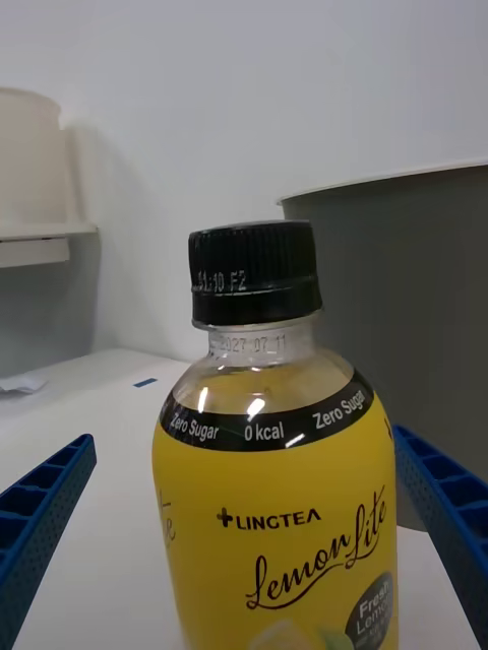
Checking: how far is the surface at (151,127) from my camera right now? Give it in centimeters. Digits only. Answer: 63.2
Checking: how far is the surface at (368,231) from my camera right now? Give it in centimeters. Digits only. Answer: 21.8
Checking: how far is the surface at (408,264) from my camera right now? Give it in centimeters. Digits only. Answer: 21.4
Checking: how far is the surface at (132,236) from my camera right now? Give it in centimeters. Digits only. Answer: 74.5
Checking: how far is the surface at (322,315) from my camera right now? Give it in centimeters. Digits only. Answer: 26.4
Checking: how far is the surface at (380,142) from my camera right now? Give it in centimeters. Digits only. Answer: 38.9
